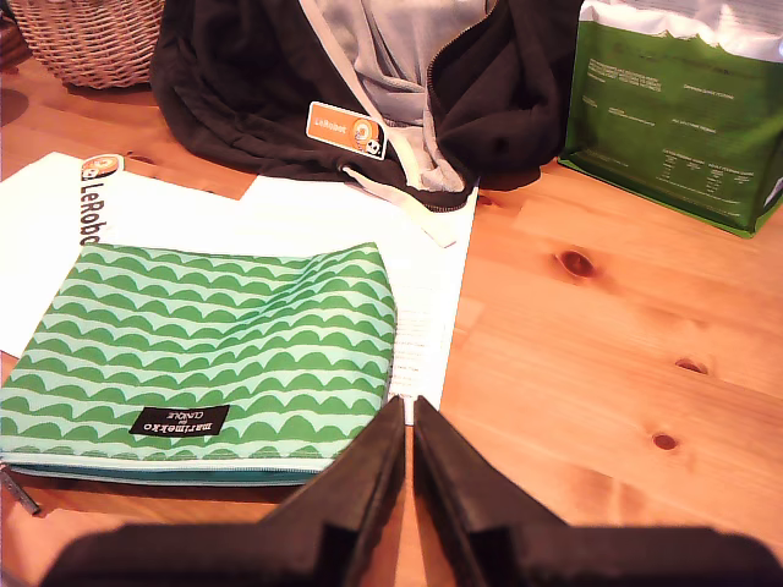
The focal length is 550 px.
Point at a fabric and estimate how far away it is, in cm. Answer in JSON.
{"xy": [284, 341], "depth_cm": 31.2}
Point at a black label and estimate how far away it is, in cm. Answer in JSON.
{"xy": [155, 421], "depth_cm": 29.9}
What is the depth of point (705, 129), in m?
0.416
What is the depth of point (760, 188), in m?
0.417
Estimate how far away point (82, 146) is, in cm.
58.1
